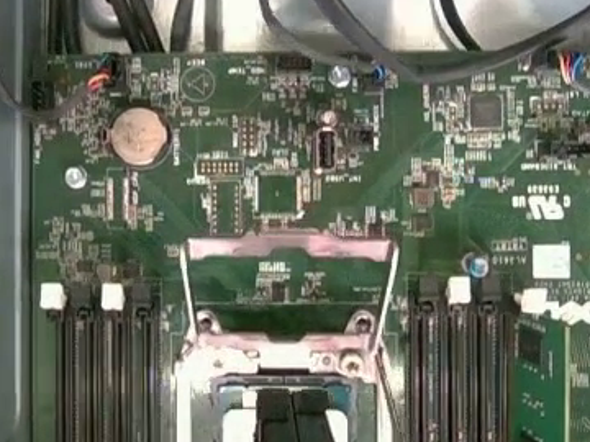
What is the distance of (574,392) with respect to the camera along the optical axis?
0.24 m

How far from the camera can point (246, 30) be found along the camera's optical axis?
24.0 centimetres

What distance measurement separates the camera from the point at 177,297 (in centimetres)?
23.2

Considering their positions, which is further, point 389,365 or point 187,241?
point 389,365

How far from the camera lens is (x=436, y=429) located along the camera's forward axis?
0.24 m

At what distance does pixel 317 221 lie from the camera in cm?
23.2

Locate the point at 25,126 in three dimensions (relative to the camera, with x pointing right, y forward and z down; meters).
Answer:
(-0.096, 0.223, -0.033)

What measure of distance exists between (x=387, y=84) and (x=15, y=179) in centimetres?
13.5

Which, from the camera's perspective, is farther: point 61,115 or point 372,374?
point 372,374

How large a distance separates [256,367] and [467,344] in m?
0.07

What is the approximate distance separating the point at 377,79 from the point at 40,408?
16.7 centimetres

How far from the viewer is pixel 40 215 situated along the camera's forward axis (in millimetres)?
228

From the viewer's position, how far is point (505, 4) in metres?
0.24

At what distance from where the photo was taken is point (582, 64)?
0.759 ft

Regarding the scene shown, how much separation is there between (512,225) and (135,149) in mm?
135

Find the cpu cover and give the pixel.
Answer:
(338, 248)

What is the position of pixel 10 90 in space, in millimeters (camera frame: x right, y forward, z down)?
(-97, 213, -44)
